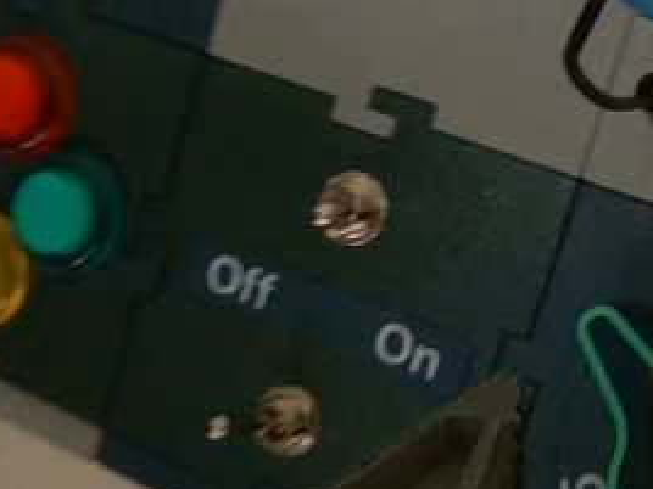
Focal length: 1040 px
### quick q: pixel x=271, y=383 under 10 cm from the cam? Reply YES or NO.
NO

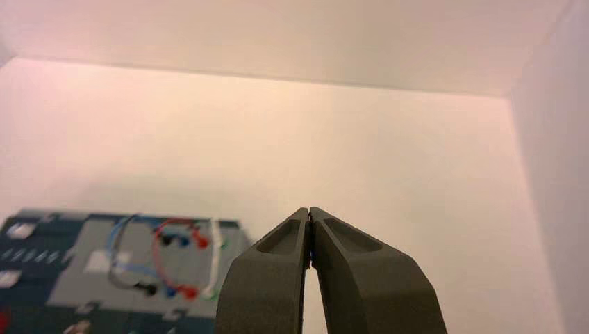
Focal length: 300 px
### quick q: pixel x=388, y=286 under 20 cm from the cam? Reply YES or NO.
YES

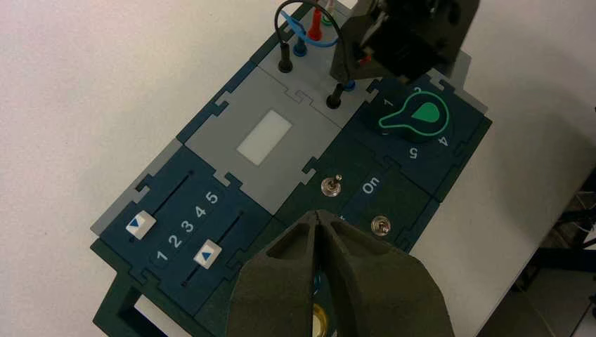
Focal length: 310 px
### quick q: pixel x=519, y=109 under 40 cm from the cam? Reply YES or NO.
YES

